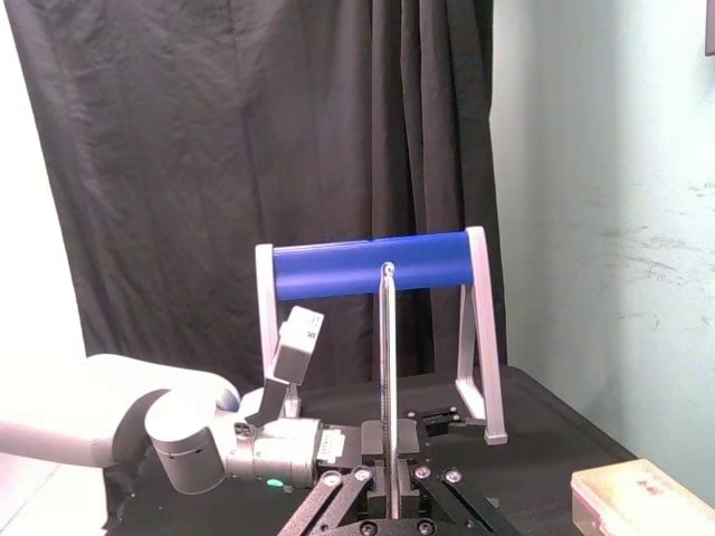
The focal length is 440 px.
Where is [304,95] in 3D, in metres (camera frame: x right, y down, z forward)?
(-0.157, -0.491, 1.197)

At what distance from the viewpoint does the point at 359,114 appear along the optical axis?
1131 mm

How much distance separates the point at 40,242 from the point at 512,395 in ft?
4.70

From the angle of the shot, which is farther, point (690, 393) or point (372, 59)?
point (372, 59)

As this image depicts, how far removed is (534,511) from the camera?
45.3cm

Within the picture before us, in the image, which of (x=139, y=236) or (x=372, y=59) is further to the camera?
(x=139, y=236)

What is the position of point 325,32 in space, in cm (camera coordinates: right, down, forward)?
(-9.6, -64.2, 115.7)

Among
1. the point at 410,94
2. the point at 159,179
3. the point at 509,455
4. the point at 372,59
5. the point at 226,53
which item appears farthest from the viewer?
the point at 159,179

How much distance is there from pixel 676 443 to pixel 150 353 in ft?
4.65

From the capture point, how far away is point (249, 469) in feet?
1.21

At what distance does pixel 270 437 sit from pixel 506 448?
336 mm

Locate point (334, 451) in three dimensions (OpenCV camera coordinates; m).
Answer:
(-0.023, 0.152, 0.377)

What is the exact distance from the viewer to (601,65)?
86.6cm

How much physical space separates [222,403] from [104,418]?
10.2 centimetres

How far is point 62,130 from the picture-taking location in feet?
4.46

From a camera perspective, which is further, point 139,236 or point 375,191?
point 139,236

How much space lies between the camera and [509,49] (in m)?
1.19

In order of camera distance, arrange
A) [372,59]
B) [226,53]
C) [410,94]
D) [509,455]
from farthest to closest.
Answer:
[226,53] > [372,59] > [410,94] > [509,455]

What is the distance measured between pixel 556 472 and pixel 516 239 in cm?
87.9

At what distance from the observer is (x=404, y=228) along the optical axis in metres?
1.09

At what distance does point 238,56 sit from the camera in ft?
3.94

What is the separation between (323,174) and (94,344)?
94.5cm

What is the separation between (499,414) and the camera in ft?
1.88
